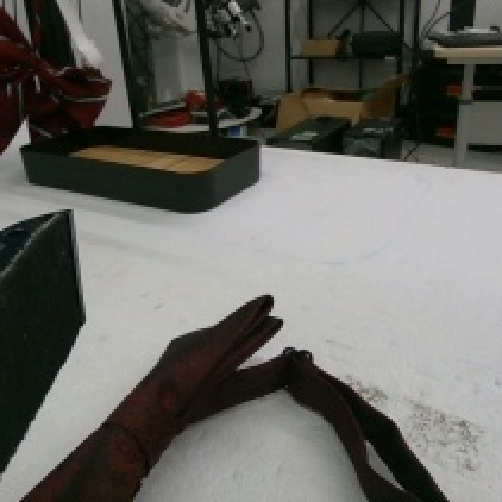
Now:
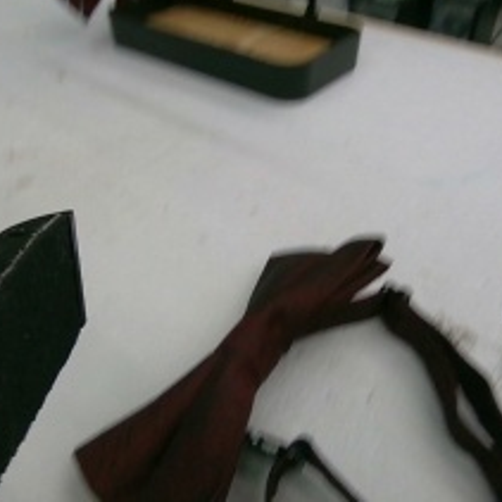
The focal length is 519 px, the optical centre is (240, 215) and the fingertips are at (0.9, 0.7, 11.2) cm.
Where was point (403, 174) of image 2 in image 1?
[306, 259]
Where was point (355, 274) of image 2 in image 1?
[248, 331]
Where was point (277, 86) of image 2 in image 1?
[184, 198]
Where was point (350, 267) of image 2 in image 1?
[243, 325]
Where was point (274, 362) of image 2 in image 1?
[167, 440]
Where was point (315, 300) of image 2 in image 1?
[206, 363]
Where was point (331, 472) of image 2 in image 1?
out of view
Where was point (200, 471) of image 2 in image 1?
out of view
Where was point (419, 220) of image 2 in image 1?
[322, 296]
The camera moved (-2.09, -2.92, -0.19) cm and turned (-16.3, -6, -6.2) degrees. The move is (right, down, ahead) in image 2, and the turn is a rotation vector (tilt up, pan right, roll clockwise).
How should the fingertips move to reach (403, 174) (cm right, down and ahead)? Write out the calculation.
Match in image 1: (306, 259)
Lens distortion: small
Corrected for the turn = (306, 259) rotated by (16.3, 6, 6.2) degrees = (367, 120)
Parallax in y = 120 - 174 = -54 px
Pixels from centre = 120 - 215 = -95 px
Depth = (focal length × move down - pixels from centre × move ahead) / parallax = (519 × (-2.92) - (-95) × (-0.19)) / (-54) = (-1515.48 - 18.05) / (-54) = -1533.53 / (-54) = 28.4 cm
Right of the camera = (x - centre x) × depth / focal length = (403 - 240) × 28.4 / 519 = 8.9 cm
Down from the camera = (y - centre y) × depth / focal length = (174 - 215) × 28.4 / 519 = -2.2 cm
From the fingertips = (right, down, depth) - fingertips = (8.9, -2.2, 28.4) - (0.9, 0.7, 11.2) = (8.0, -2.9, 17.2) cm
Between the fingers? no
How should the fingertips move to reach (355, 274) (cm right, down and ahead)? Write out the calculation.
Match in image 1: (248, 331)
Lens distortion: small
Corrected for the turn = (248, 331) rotated by (16.3, 6, 6.2) degrees = (298, 185)
Parallax in y = 185 - 274 = -89 px
Pixels from centre = 185 - 215 = -30 px
Depth = (focal length × move down - pixels from centre × move ahead) / parallax = (519 × (-2.92) - (-30) × (-0.19)) / (-89) = (-1515.48 - 5.7) / (-89) = -1521.18 / (-89) = 17.1 cm
Right of the camera = (x - centre x) × depth / focal length = (355 - 240) × 17.1 / 519 = 3.8 cm
Down from the camera = (y - centre y) × depth / focal length = (274 - 215) × 17.1 / 519 = 1.9 cm
From the fingertips = (right, down, depth) - fingertips = (3.8, 1.9, 17.1) - (0.9, 0.7, 11.2) = (2.9, 1.2, 5.9) cm
Between the fingers? no
